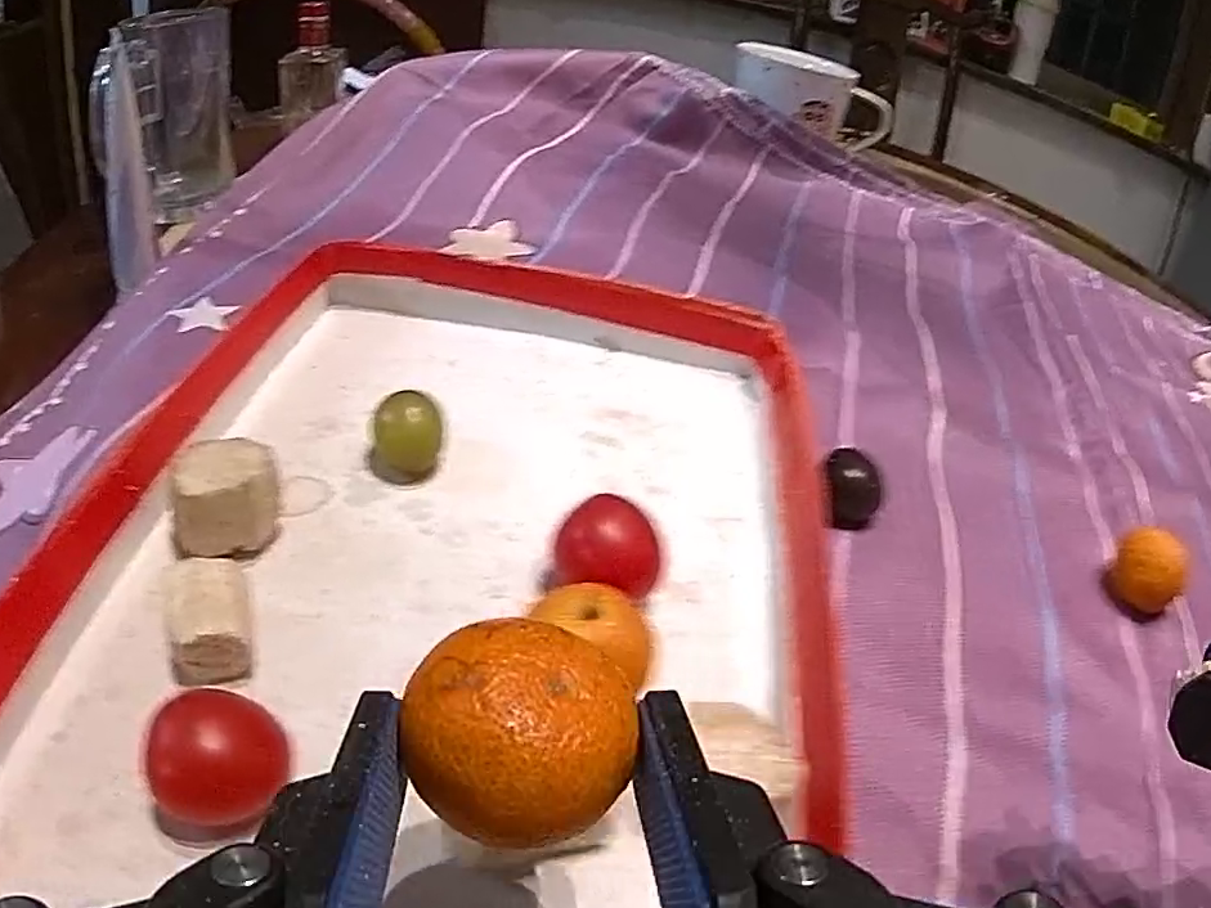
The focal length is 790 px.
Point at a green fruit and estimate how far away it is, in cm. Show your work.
Pixel: (408, 434)
Edge pixels: (407, 390), (407, 477)
Size in the image = 477 - 390 = 87 px
Real size ≈ 2.8 cm
Distance from the camera = focal length × real size / size in the image = 790 × 2.8 / 87 = 25.4 cm
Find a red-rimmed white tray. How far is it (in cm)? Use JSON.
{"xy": [806, 517], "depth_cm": 22.8}
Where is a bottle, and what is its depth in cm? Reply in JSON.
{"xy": [310, 71], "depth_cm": 58.3}
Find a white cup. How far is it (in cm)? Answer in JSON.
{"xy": [802, 85], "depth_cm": 52.4}
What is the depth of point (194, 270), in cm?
36.3
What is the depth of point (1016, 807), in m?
0.180
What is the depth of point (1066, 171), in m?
1.401
